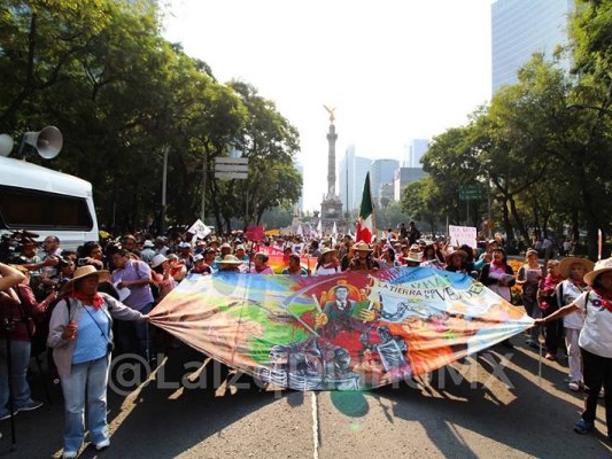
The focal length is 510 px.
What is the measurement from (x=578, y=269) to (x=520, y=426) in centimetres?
234

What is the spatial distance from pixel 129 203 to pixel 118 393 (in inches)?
1426

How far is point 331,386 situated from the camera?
528 cm

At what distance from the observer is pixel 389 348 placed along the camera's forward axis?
569cm

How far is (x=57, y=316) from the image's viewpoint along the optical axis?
4.39 meters

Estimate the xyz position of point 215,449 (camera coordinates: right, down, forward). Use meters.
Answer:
(-0.79, 1.92, 4.44)

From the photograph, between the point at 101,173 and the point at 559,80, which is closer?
the point at 101,173

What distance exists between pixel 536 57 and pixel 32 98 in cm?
2379

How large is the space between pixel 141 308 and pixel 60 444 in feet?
7.85

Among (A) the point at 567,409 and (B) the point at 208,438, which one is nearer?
(B) the point at 208,438

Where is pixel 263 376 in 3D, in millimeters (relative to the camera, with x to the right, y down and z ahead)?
(-445, 1553, 5344)

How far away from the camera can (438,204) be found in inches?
2139

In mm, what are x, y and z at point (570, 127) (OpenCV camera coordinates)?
(13144, -5057, 24809)

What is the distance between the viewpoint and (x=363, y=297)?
243 inches

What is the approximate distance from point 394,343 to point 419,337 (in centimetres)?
31

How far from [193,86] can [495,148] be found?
1762 cm

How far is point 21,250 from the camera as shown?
702 cm

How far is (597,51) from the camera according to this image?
14994 millimetres

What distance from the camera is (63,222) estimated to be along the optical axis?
1198 centimetres

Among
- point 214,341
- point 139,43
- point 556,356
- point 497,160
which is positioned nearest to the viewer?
point 214,341

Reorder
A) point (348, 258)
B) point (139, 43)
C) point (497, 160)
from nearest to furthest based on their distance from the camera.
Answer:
point (348, 258)
point (139, 43)
point (497, 160)

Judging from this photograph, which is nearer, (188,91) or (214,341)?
(214,341)

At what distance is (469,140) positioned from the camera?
128ft
